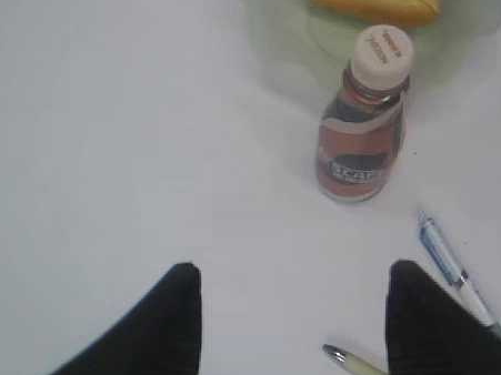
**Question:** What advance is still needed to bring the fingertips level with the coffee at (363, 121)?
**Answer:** 19.8 centimeters

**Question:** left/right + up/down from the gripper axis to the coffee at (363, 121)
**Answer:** 4.2 centimeters right; 2.0 centimeters down

